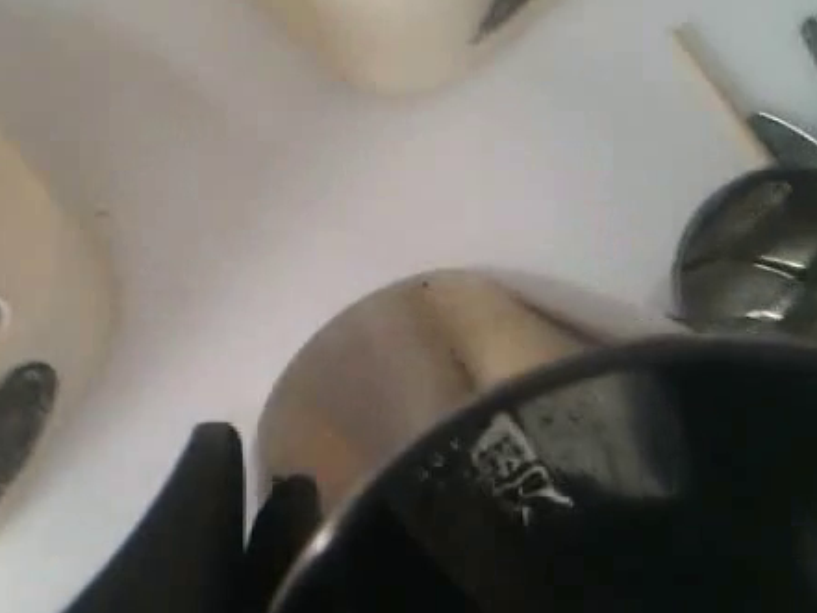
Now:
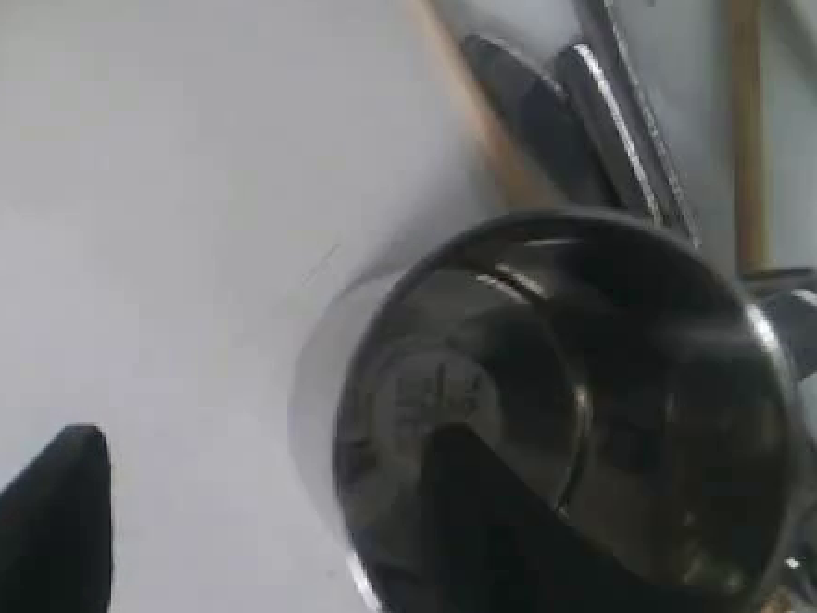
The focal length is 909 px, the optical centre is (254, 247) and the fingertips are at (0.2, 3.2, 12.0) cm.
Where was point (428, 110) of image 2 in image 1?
[722, 157]
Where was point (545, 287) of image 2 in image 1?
[806, 262]
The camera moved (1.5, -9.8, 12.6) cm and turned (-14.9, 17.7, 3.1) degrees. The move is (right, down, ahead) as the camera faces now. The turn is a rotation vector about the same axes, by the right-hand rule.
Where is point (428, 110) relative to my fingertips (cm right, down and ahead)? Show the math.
In image 1: (722, 157)
Lens distortion: small
Without the rotation = (722, 157) rotated by (14.9, -17.7, -3.1) degrees = (412, -90)
Shift in y = -90 - 110 = -200 px
Pixels from centre = -90 - 247 = -337 px
Depth = (focal length * move down - pixels from centre * move ahead) / shift = (909 * (-9.8) - (-337) * 12.6) / (-200) = (-8908.2 - (-4246.2)) / (-200) = -4662 / (-200) = 23.3 cm
Right of the camera = (x - centre x) * depth / focal length = (428 - 254) * 23.3 / 909 = 4.5 cm
Down from the camera = (y - centre y) * depth / focal length = (110 - 247) * 23.3 / 909 = -3.5 cm
From the fingertips = (right, down, depth) - fingertips = (4.5, -3.5, 23.3) - (0.2, 3.2, 12.0) = (4.3, -6.7, 11.3) cm
Would closing now pinch that exact spot? no
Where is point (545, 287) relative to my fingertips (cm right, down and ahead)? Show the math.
In image 1: (806, 262)
Lens distortion: small
Without the rotation = (806, 262) rotated by (14.9, -17.7, -3.1) degrees = (477, 12)
Shift in y = 12 - 287 = -275 px
Pixels from centre = 12 - 247 = -235 px
Depth = (focal length * move down - pixels from centre * move ahead) / shift = (909 * (-9.8) - (-235) * 12.6) / (-275) = (-8908.2 - (-2961)) / (-275) = -5947.2 / (-275) = 21.6 cm
Right of the camera = (x - centre x) * depth / focal length = (545 - 254) * 21.6 / 909 = 6.9 cm
Down from the camera = (y - centre y) * depth / focal length = (287 - 247) * 21.6 / 909 = 1.0 cm
From the fingertips = (right, down, depth) - fingertips = (6.9, 1.0, 21.6) - (0.2, 3.2, 12.0) = (6.7, -2.2, 9.6) cm
Would closing now pinch that exact spot? no
